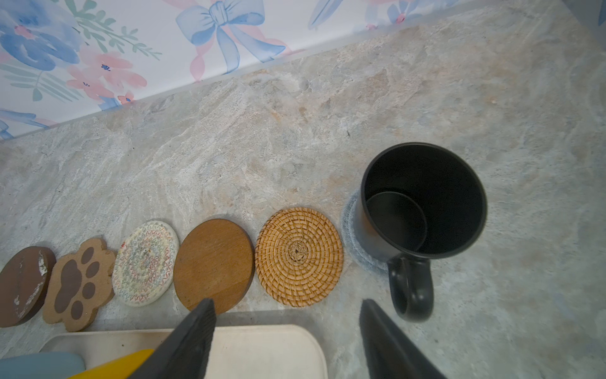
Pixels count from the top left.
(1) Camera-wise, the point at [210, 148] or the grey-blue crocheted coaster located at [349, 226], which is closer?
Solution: The grey-blue crocheted coaster located at [349, 226]
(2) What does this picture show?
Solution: It shows a view over a gripper's fingers of a black mug and a line of assorted coasters on a stone-patterned surface.
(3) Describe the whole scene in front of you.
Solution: A row of different coasters is laid out on a mottled grey-beige surface, with a black mug standing on the one at the right end. Two dark gripper fingers reach in from the bottom, near a pale tray holding something yellow and something blue-grey. Along the top is a white covering printed with pastel flowers and a blue bow.
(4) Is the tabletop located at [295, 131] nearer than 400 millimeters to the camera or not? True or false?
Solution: True
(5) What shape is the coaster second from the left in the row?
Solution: A paw print
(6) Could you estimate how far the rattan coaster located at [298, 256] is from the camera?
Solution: About 252 millimeters
